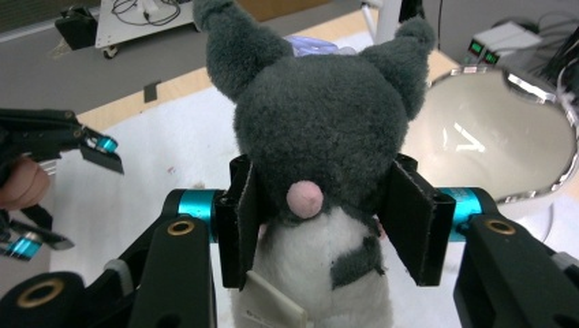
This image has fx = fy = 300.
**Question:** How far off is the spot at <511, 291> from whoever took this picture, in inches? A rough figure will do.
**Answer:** 2 inches

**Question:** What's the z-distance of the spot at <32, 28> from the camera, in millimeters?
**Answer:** 2030 millimeters

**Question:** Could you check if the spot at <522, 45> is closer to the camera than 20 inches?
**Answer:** no

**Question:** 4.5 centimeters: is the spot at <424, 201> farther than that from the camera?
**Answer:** yes

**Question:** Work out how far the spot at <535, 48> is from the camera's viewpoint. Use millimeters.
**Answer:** 1177 millimeters

